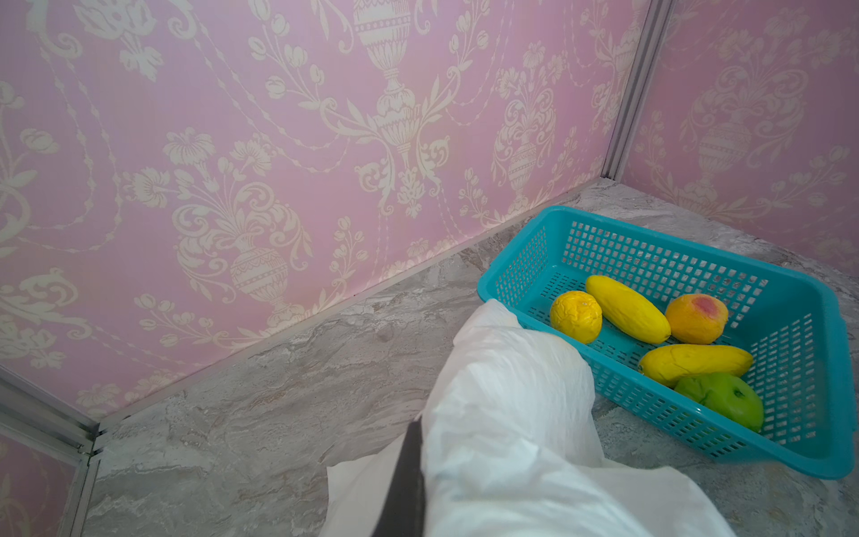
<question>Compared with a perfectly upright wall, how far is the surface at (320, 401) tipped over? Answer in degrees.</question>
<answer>90 deg</answer>
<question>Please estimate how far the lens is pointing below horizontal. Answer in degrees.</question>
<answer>41 deg</answer>
